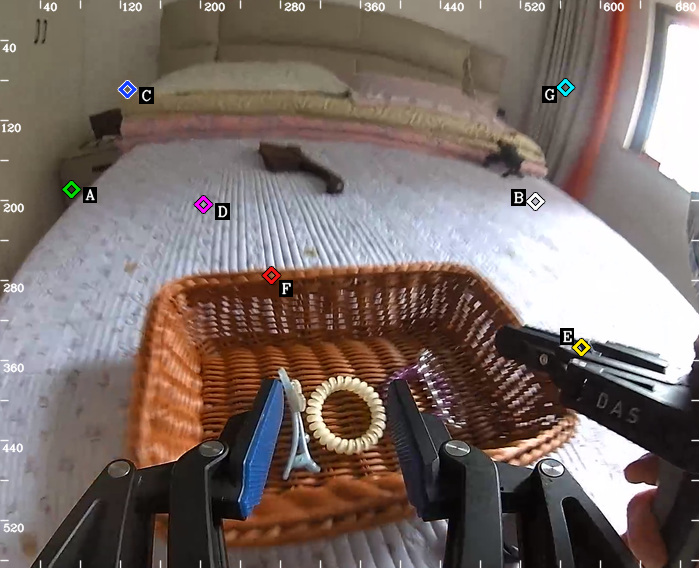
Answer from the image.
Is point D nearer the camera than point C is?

Yes

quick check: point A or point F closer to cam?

point F

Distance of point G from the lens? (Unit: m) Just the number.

1.433

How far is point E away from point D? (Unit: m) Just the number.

0.510

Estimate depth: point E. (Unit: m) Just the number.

0.146

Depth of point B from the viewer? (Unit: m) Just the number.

0.898

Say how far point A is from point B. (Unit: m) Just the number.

1.937

